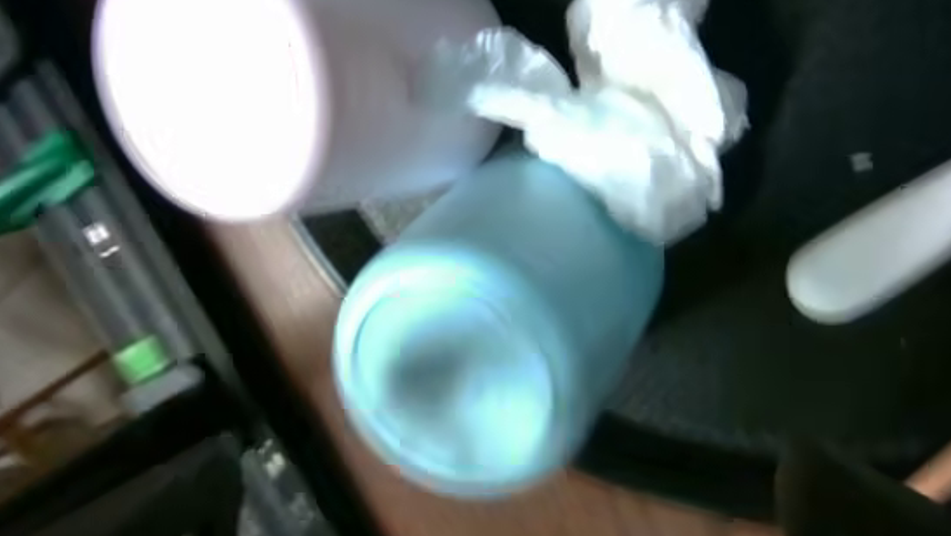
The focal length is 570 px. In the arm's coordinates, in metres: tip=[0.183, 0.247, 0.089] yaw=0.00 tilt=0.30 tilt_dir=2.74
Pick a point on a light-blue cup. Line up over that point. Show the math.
Light-blue cup: at (475, 347)
Going straight down, the gripper lands at: (526, 431)
Offset right in the image ~ -0.010 m
Offset up in the image ~ 0.016 m
Image right, in the arm's axes = (cos(yaw), sin(yaw)) = (cos(0.00), sin(0.00)) = (1.000, 0.000)
Image up, in the arm's axes = (-sin(yaw), cos(yaw)) = (0.000, 1.000)
Move = offset right * image right + offset up * image up = -0.010 * (1.000, 0.000) + 0.016 * (0.000, 1.000) = (-0.010, 0.016) m
Target = tip + move = (0.183, 0.247) + (-0.010, 0.016) = (0.173, 0.263) m
Length of the move = sqrt((-0.010)**2 + 0.016**2) = 0.019 m
Lined up before the move (within 0.02 m)? 0.019 < 0.02, so yes
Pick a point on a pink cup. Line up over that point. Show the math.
Pink cup: at (216, 84)
Going straight down, the gripper lands at: (526, 431)
Offset right in the image ~ -0.062 m
Offset up in the image ~ 0.064 m
Image right, in the arm's axes = (cos(yaw), sin(yaw)) = (cos(0.00), sin(0.00)) = (1.000, 0.000)
Image up, in the arm's axes = (-sin(yaw), cos(yaw)) = (0.000, 1.000)
Move = offset right * image right + offset up * image up = -0.062 * (1.000, 0.000) + 0.064 * (0.000, 1.000) = (-0.062, 0.064) m
Target = tip + move = (0.183, 0.247) + (-0.062, 0.064) = (0.121, 0.311) m
Length of the move = sqrt((-0.062)**2 + 0.064**2) = 0.089 m
Lined up before the move (within 0.02 m)? 0.089 >= 0.02, so no
